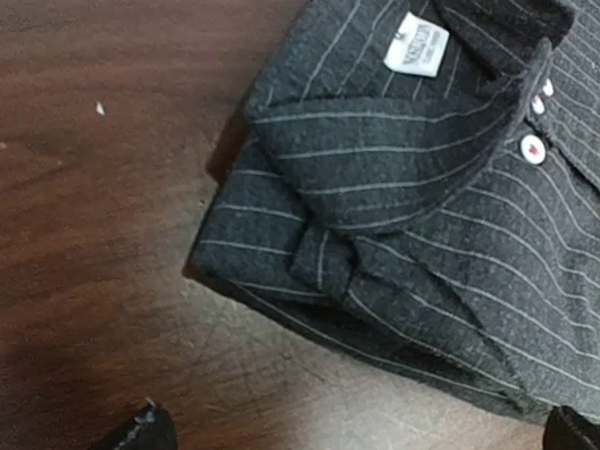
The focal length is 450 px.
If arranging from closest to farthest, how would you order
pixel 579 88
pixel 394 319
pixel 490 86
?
pixel 394 319, pixel 490 86, pixel 579 88

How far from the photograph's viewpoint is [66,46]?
14.8cm

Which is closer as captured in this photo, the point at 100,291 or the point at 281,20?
the point at 100,291

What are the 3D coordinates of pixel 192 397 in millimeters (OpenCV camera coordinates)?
(-36, 56, 136)

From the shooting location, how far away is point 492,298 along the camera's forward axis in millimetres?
125

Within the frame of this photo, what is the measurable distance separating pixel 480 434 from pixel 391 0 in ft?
0.611

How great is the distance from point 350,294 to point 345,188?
31 millimetres

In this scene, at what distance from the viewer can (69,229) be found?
13.6 centimetres

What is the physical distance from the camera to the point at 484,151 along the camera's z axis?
13.0 cm

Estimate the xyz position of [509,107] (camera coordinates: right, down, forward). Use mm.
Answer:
(69, -39, 132)

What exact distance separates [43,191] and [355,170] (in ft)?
0.343

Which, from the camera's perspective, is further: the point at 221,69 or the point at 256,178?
the point at 221,69

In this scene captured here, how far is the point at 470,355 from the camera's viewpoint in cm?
12.2

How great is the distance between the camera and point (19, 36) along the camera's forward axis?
0.142m

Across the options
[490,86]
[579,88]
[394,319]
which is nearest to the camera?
[394,319]

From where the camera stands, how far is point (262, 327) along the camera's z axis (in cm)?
14.9

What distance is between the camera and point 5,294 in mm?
124

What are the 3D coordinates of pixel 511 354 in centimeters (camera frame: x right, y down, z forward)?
(6.4, 4.0, 12.2)

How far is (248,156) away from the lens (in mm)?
142

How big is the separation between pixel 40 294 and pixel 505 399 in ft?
0.576

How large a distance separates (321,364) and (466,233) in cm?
6.8

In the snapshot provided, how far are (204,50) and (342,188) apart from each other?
0.087m

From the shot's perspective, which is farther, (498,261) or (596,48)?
(596,48)
